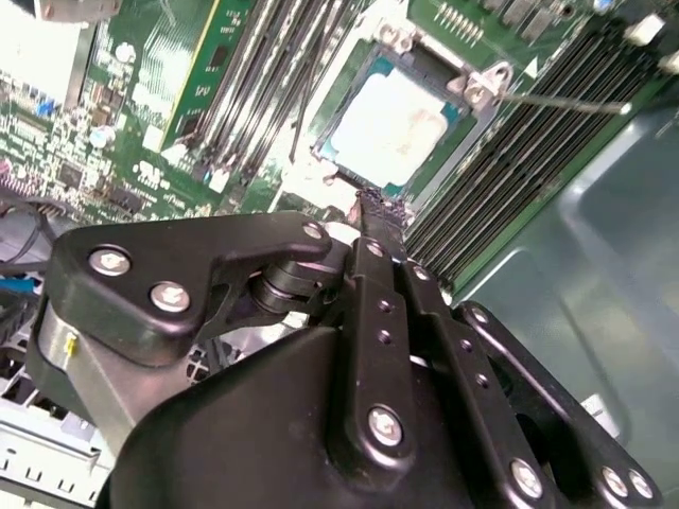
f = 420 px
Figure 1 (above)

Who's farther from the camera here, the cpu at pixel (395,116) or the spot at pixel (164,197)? spot at pixel (164,197)
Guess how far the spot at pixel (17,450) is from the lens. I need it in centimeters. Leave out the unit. 23.0
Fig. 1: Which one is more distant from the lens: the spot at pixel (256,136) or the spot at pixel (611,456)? spot at pixel (256,136)
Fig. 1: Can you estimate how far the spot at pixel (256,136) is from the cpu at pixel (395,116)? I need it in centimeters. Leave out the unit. 6.8
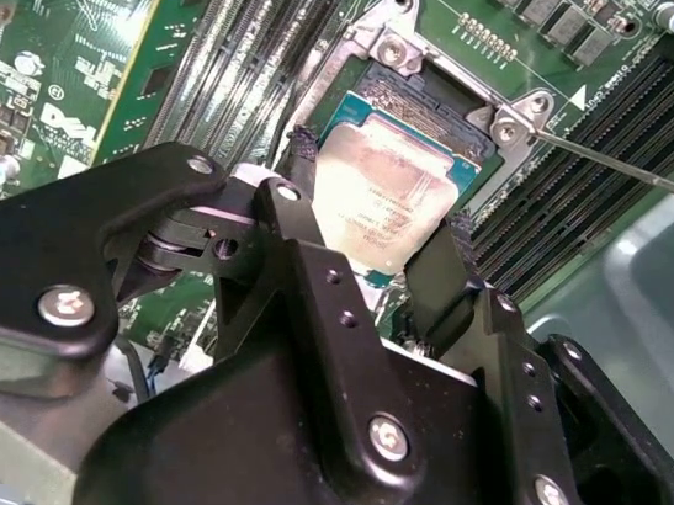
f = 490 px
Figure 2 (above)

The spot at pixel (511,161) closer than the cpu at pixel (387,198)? no
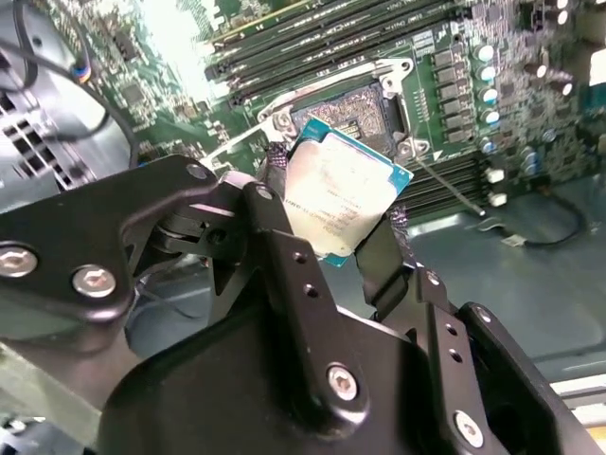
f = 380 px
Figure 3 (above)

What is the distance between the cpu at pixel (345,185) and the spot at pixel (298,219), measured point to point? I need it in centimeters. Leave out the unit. 2.3
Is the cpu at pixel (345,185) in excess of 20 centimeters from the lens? no
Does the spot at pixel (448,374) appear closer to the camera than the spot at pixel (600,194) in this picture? yes
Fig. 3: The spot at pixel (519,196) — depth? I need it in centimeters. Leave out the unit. 27.8
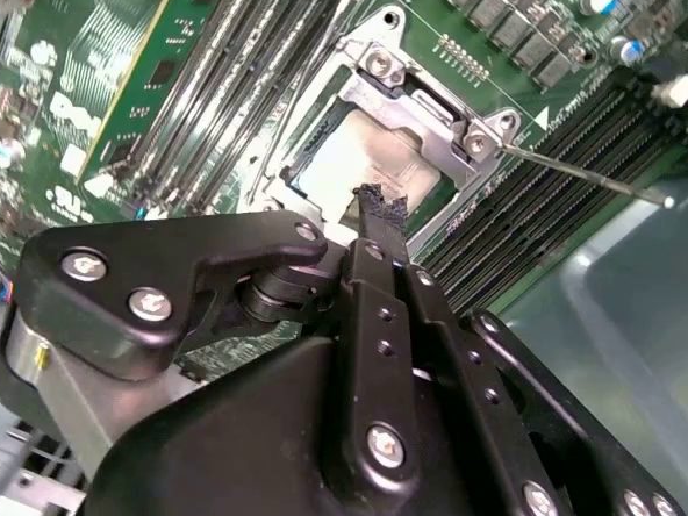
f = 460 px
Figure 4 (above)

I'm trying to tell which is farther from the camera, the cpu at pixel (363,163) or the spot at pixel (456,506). cpu at pixel (363,163)
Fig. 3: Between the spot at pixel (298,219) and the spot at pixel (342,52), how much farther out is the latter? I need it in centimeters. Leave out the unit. 7.4
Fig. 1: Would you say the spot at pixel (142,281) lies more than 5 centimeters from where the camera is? yes
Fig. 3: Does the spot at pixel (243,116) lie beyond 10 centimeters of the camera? yes
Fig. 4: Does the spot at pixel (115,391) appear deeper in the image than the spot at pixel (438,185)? no
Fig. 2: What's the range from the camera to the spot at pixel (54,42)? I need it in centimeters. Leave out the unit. 15.4
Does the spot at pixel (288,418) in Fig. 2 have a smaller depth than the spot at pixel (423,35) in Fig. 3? yes
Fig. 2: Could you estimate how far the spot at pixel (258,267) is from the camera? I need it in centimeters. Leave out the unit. 10.9
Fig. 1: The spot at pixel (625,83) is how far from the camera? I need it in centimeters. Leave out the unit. 18.0
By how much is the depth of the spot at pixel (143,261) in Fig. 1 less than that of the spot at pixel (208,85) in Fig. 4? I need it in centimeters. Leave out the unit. 8.8
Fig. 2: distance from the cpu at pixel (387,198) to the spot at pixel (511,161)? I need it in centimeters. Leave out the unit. 5.6
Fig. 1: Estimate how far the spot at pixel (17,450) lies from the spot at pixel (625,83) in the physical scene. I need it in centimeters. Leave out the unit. 35.6
